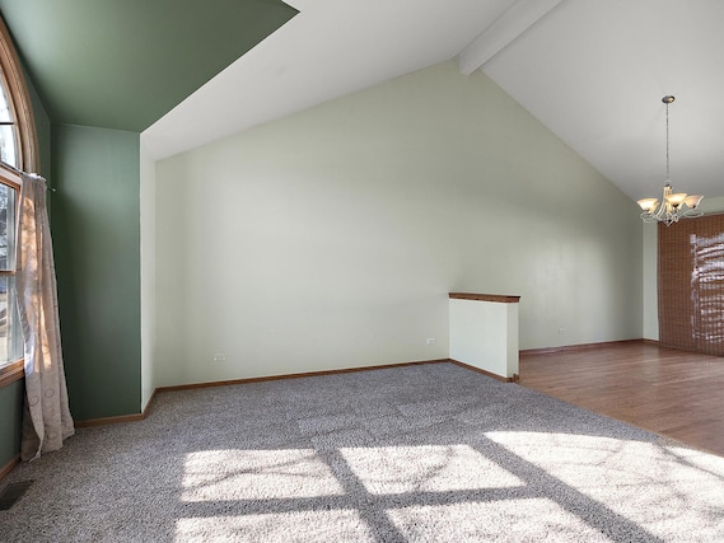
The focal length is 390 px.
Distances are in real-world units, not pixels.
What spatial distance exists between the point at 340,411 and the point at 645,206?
3927 mm

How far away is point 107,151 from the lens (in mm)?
3039

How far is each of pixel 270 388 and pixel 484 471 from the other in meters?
2.42

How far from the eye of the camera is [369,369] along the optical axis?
480 centimetres

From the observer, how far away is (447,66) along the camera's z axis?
533cm

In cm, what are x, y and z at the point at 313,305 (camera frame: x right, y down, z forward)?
(-57, 41, 454)

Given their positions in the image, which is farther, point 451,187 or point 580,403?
point 451,187

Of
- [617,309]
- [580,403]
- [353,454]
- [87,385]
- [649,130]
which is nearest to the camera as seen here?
[353,454]

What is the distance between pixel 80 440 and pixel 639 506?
139 inches

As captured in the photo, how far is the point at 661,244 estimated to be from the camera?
663cm

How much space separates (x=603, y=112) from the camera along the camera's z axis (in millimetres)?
5227

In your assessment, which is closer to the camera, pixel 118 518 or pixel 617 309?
pixel 118 518

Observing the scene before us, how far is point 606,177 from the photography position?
6514 millimetres

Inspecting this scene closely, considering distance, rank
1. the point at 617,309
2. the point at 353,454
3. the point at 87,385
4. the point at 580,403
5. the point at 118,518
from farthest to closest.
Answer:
the point at 617,309 → the point at 580,403 → the point at 87,385 → the point at 353,454 → the point at 118,518

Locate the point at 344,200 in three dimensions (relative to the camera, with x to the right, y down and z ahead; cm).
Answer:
(-22, -87, 474)

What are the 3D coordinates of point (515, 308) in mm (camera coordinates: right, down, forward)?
(1700, 409, 4304)

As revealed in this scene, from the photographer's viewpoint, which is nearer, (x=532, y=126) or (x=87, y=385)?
(x=87, y=385)

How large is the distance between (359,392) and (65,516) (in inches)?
98.0

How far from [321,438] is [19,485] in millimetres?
1777

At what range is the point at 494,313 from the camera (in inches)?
176

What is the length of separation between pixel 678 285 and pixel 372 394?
18.7 feet

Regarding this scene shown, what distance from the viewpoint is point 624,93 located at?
477 cm

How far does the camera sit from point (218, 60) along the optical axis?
255cm
